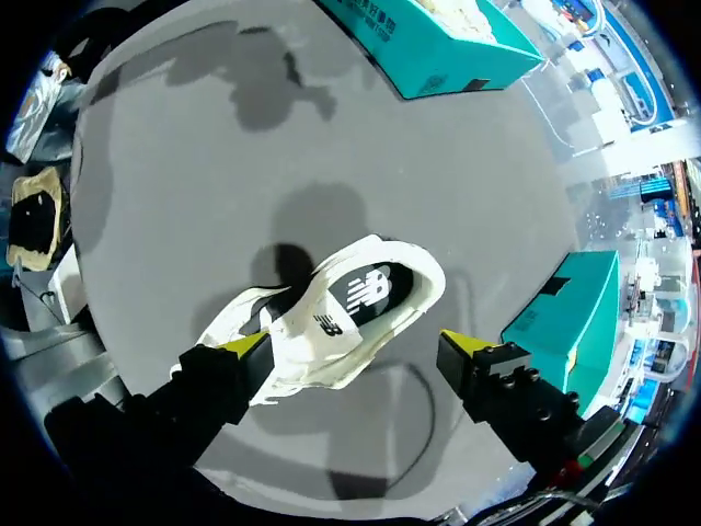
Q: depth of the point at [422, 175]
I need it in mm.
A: about 288 millimetres
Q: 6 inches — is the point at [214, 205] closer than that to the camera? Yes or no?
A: no
